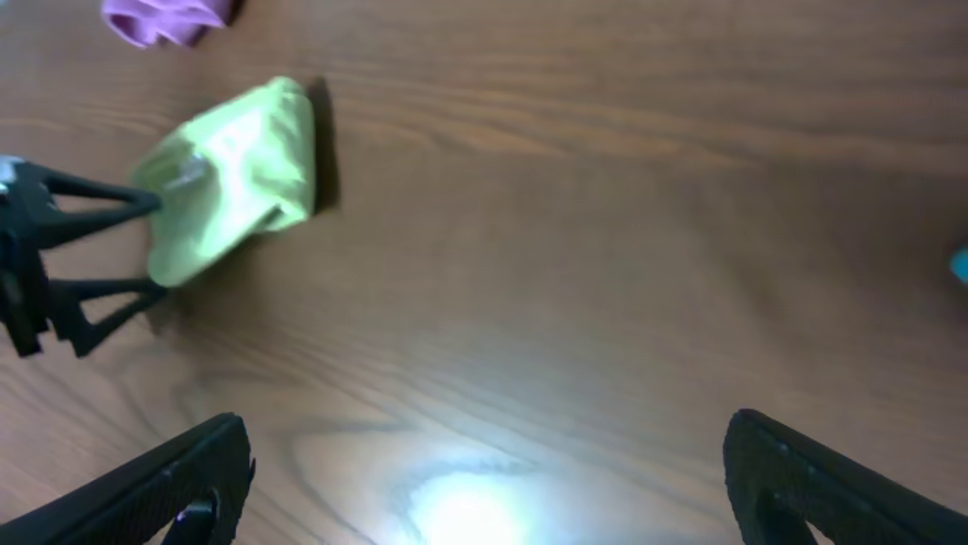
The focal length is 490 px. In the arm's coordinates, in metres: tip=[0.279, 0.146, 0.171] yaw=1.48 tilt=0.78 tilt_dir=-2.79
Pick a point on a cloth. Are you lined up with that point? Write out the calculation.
Cloth: pixel (235, 173)
Going straight down, the gripper lands at: (615, 421)
Error right in the image: about -0.250 m
Error up in the image: about 0.166 m
Image right, in the arm's axes = (cos(yaw), sin(yaw)) = (cos(1.48), sin(1.48)) = (0.091, 0.996)
Image up, in the arm's axes = (-sin(yaw), cos(yaw)) = (-0.996, 0.091)
Move = error right * image right + error up * image up = -0.250 * (0.091, 0.996) + 0.166 * (-0.996, 0.091) = (-0.188, -0.234) m
New position = tip + move = (0.279, 0.146) + (-0.188, -0.234) = (0.091, -0.088) m
Distance to move = sqrt((-0.188)^2 + (-0.234)^2) = 0.300 m
Lined up (within 0.02 m)? 0.300 >= 0.02, so no
